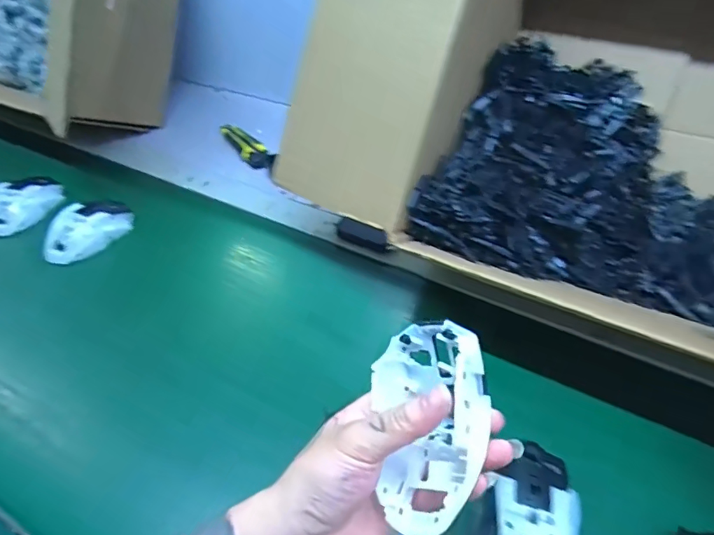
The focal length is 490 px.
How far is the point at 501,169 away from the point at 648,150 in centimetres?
16.9

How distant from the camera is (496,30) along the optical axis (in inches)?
20.89

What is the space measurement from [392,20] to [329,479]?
0.684m

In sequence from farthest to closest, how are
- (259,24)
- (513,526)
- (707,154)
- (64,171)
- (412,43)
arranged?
1. (259,24)
2. (412,43)
3. (64,171)
4. (707,154)
5. (513,526)

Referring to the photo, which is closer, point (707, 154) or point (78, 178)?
point (707, 154)

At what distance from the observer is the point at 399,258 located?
603 mm

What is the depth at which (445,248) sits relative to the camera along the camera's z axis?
1.484 ft

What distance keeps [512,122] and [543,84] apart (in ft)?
0.193

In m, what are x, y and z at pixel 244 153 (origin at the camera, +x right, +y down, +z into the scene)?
(-0.172, -0.175, 0.746)

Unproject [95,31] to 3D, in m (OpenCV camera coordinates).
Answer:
(-0.380, -0.344, 0.708)

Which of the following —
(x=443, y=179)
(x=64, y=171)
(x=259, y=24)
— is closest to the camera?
(x=443, y=179)

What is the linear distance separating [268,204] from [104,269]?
0.954ft

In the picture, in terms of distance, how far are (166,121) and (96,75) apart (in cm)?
14.2

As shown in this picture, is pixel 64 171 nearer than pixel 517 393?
No

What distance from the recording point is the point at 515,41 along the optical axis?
21.13 inches

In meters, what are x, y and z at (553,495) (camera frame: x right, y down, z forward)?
(0.141, 0.163, 0.348)

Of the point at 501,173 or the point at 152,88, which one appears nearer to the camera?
the point at 501,173

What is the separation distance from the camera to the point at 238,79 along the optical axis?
0.994 m

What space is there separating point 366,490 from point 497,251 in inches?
9.55

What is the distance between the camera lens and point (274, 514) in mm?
259

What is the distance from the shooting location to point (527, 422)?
0.451 meters

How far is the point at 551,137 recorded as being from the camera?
475 mm

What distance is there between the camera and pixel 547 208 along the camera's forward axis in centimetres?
46.9
